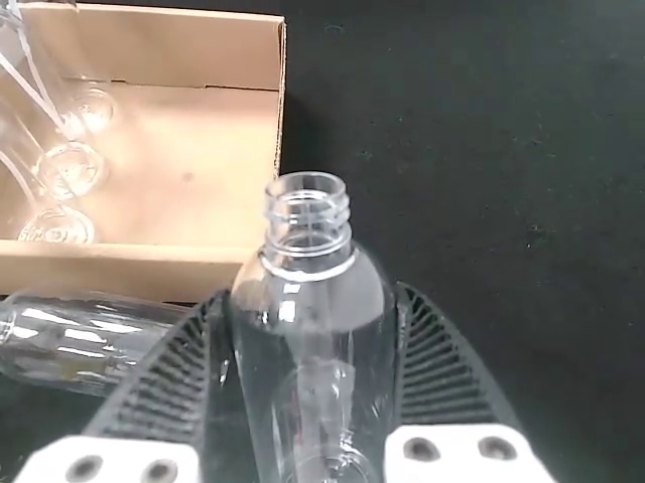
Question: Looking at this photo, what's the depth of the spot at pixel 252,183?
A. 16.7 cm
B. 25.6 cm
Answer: B

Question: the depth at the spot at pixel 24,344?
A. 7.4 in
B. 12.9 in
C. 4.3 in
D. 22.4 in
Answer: A

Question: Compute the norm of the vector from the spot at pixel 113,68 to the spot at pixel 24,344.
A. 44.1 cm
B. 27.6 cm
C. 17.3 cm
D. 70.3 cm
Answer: C

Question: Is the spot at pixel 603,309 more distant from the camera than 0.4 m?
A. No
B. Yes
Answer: A

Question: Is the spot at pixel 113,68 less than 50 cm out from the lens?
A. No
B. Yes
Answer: B

